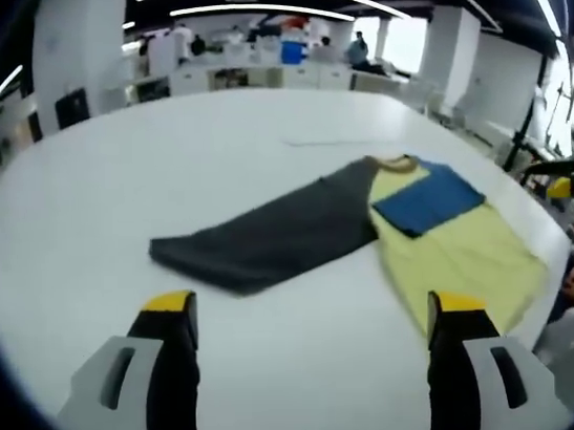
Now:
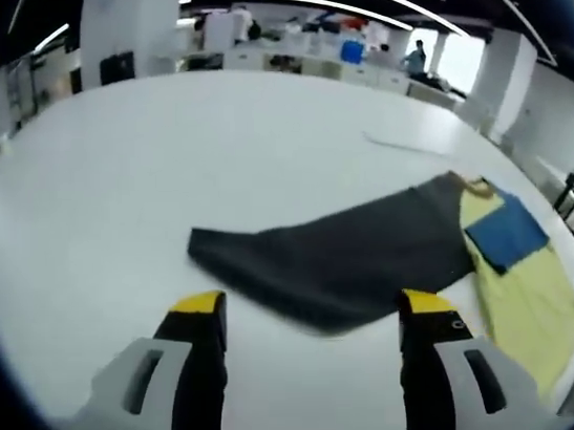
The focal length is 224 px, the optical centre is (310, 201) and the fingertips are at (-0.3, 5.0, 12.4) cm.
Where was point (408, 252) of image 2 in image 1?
[312, 230]
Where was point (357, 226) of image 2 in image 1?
[271, 216]
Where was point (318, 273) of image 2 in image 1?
[239, 255]
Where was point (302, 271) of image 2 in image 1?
[227, 254]
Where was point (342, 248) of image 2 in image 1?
[257, 234]
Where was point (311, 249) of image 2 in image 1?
[234, 238]
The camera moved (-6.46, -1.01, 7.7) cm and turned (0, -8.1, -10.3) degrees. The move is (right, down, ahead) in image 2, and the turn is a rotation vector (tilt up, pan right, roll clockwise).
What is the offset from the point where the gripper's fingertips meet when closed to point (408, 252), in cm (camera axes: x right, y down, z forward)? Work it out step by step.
Match in image 1: (312, 230)
Lens distortion: too large to triangulate
Depth by eye ≈ 20.5 cm
Right of the camera ≈ 9.8 cm
Down from the camera ≈ 5.1 cm
From the fingertips = (right, down, depth) − fingertips = (9.8, 5.1, 20.5) − (-0.3, 5.0, 12.4) = (10.1, 0.1, 8.1) cm
Is that point where the fingertips would close? no
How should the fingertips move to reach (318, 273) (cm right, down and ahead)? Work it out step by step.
Match in image 1: (239, 255)
Lens distortion: too large to triangulate
Depth by eye ≈ 17.4 cm
Right of the camera ≈ 0.6 cm
Down from the camera ≈ 5.8 cm
From the fingertips = (right, down, depth) − fingertips = (0.6, 5.8, 17.4) − (-0.3, 5.0, 12.4) = (0.9, 0.8, 5.0) cm
Is that point where the fingertips would close? no
